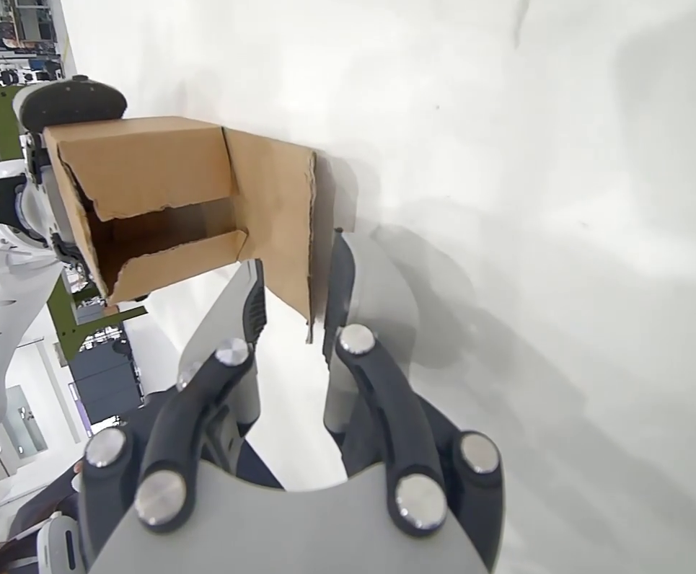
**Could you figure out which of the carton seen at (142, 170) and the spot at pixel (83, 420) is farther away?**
spot at pixel (83, 420)

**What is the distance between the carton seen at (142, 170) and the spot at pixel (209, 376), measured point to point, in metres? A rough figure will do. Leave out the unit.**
0.11

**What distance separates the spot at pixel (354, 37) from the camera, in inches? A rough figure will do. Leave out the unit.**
4

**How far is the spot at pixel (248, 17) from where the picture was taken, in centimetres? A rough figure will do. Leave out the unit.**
12

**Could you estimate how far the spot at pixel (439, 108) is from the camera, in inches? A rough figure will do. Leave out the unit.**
3

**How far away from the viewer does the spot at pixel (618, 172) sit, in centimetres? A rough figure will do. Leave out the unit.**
6

